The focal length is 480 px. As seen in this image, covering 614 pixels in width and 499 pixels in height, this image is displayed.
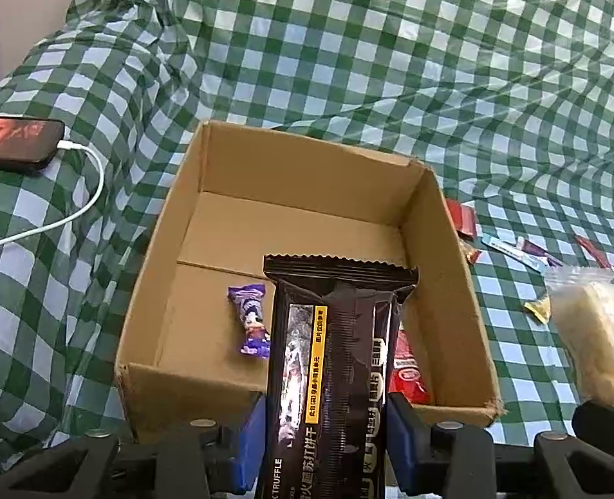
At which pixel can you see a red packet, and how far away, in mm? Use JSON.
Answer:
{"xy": [410, 376], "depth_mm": 422}

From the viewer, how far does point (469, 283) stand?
40.5 cm

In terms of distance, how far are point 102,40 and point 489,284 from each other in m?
0.629

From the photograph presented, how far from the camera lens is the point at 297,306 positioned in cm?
15.1

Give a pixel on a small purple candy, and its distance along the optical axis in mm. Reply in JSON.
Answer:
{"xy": [251, 322], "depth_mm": 422}

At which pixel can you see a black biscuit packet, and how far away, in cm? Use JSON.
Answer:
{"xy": [336, 373], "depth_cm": 14.1}

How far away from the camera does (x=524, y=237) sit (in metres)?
0.696

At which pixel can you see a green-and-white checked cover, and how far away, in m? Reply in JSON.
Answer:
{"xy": [407, 82], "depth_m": 0.760}

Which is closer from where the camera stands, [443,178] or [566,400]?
[566,400]

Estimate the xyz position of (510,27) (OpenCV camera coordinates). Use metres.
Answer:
(0.352, -0.400, 0.728)

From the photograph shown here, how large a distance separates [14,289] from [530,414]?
499 mm

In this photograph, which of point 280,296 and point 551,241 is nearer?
point 280,296

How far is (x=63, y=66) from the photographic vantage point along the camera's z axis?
1.652 feet

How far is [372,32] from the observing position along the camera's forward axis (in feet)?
2.393

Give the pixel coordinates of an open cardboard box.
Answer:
[160,268]

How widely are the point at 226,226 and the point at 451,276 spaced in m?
0.256

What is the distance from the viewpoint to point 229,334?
436 millimetres

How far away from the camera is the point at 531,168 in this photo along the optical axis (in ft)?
2.578

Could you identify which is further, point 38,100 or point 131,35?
point 131,35

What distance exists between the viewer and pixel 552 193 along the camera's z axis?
0.809 meters

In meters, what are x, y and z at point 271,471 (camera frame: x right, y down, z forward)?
(-0.011, 0.064, 0.128)

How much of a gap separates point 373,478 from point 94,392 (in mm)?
339
